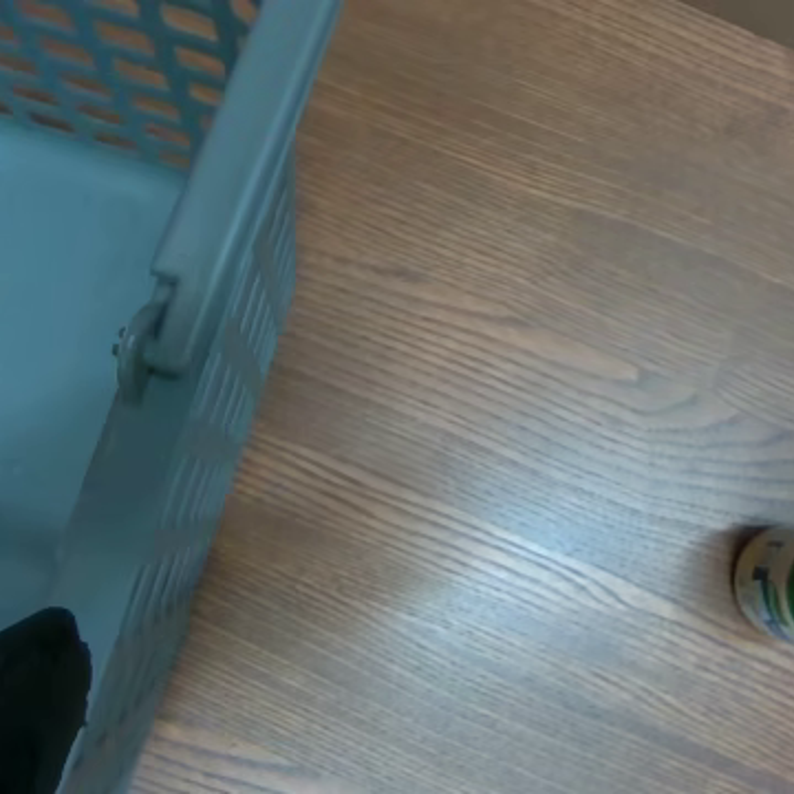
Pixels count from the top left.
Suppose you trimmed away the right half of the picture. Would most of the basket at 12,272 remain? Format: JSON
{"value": "yes"}
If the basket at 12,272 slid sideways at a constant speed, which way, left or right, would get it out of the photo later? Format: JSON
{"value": "right"}
